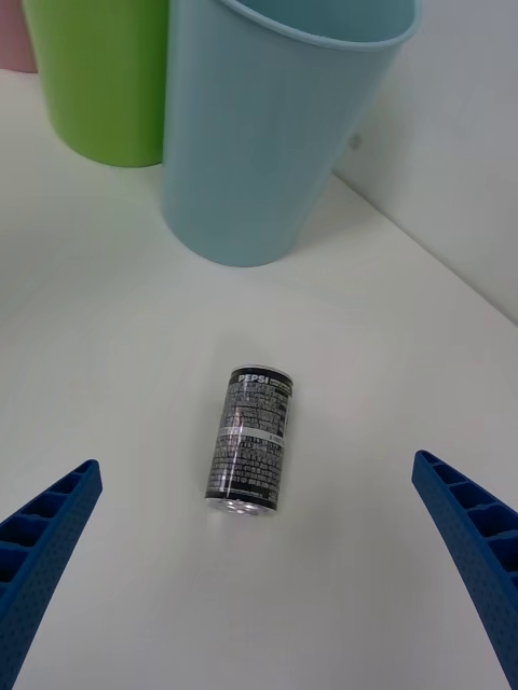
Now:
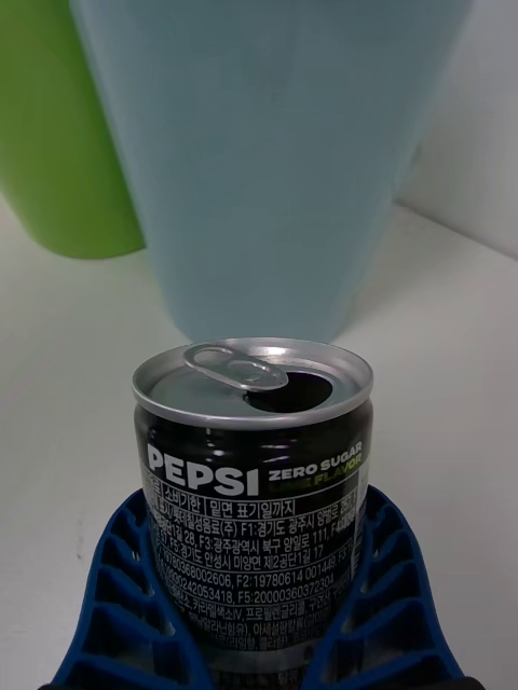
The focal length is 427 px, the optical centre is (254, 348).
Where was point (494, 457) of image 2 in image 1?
[368, 350]
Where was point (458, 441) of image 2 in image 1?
[348, 336]
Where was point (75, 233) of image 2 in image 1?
[101, 139]
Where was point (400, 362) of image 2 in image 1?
[322, 283]
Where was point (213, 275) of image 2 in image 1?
[214, 188]
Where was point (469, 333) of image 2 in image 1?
[370, 274]
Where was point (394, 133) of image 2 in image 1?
[342, 123]
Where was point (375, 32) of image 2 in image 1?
[339, 70]
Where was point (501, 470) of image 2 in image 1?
[370, 357]
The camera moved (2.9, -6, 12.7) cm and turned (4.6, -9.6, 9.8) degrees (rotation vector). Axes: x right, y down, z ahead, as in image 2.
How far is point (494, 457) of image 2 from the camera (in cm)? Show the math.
Same point in image 1: (368, 350)
Lens distortion: small
Corrected for the turn = (368, 350) rotated by (-4.6, 9.6, -9.8) degrees = (451, 358)
Parallax in y = 358 - 457 = -99 px
Pixels from centre = 358 - 348 = 10 px
Depth = (focal length * move down - pixels from centre * move ahead) / parallax = (427 * (-6) - 10 * 12.7) / (-99) = (-2562 - 127) / (-99) = -2689 / (-99) = 27.2 cm
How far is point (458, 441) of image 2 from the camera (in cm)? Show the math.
Same point in image 1: (348, 336)
Lens distortion: small
Corrected for the turn = (348, 336) rotated by (-4.6, 9.6, -9.8) degrees = (426, 347)
Parallax in y = 347 - 441 = -94 px
Pixels from centre = 347 - 348 = -1 px
Depth = (focal length * move down - pixels from centre * move ahead) / parallax = (427 * (-6) - (-1) * 12.7) / (-94) = (-2562 - (-12.7)) / (-94) = -2549.3 / (-94) = 27.1 cm
